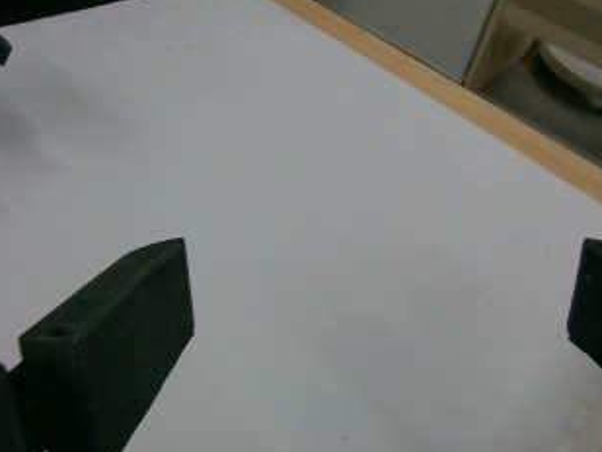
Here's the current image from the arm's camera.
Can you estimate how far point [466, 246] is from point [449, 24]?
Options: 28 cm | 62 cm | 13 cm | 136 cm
136 cm
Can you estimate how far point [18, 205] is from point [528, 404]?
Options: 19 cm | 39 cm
39 cm
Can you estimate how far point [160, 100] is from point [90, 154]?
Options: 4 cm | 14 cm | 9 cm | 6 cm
9 cm
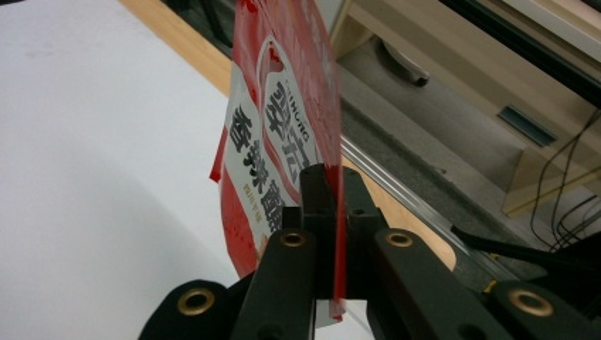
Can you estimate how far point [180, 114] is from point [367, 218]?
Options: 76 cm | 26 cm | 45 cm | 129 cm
45 cm
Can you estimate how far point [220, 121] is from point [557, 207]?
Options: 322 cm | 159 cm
159 cm
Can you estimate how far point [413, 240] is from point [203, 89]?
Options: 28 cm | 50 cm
50 cm
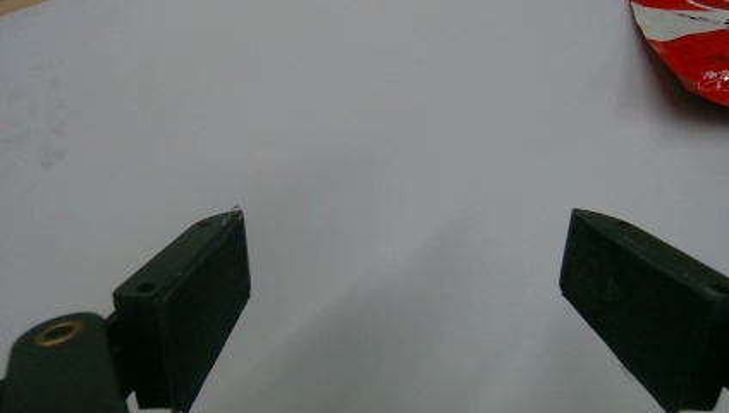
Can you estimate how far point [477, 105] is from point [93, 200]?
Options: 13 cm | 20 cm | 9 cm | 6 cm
20 cm
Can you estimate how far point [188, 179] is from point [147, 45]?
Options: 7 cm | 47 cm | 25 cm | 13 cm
13 cm
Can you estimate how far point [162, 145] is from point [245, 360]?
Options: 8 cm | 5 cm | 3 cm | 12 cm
12 cm
